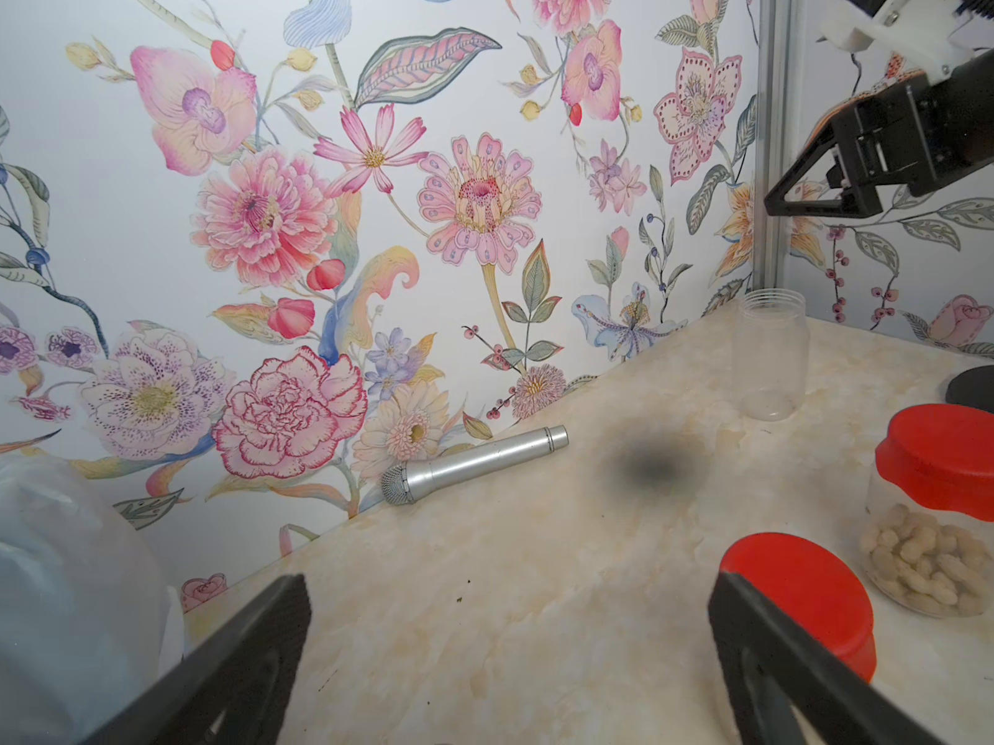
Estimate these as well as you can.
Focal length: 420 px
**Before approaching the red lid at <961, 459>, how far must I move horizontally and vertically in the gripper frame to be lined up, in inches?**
right 10.3 inches / down 2.7 inches

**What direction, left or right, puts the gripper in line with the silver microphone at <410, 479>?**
left

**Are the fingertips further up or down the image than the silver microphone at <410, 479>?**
down

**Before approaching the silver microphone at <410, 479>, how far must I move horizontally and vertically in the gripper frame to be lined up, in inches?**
left 4.7 inches / down 9.9 inches

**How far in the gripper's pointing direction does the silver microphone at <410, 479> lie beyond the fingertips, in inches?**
12.7 inches

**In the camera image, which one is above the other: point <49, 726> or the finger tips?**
the finger tips

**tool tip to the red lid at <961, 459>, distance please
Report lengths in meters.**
0.301 meters

